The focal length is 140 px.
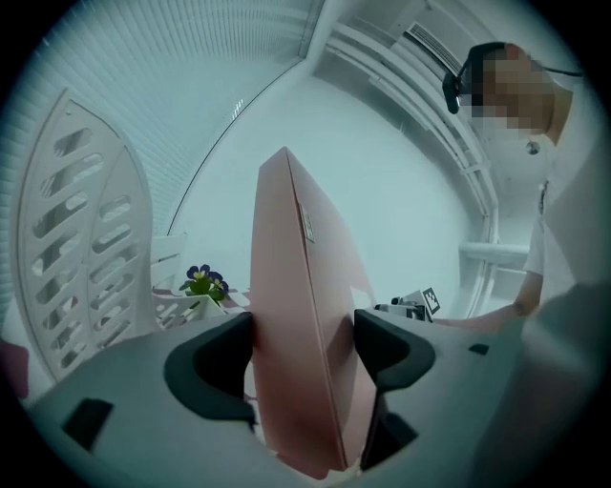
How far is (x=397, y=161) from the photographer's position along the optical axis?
109.3 cm

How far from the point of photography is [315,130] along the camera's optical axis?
89.7cm

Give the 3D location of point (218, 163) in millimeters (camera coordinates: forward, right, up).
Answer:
(658, -479, 438)

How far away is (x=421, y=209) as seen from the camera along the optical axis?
3.816 ft

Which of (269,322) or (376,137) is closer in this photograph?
(269,322)

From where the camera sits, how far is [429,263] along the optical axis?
1200 mm

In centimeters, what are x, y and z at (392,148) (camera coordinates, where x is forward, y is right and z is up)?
(108.5, 81.3, 89.4)

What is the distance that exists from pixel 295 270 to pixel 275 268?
0.01 meters

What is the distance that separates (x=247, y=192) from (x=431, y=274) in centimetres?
184.3

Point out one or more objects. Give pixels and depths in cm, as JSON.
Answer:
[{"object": "folder", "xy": [295, 333], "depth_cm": 6.5}, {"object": "small potted flower", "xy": [202, 281], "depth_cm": 29.7}]

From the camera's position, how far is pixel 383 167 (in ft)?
3.43

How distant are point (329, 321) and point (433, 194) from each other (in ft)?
6.25

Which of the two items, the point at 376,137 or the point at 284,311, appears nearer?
the point at 284,311

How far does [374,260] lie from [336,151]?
34.00 inches

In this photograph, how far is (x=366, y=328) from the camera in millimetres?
70

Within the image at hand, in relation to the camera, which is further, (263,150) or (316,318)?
(263,150)

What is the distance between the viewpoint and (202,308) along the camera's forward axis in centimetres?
25.3

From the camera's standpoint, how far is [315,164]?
2.949 feet
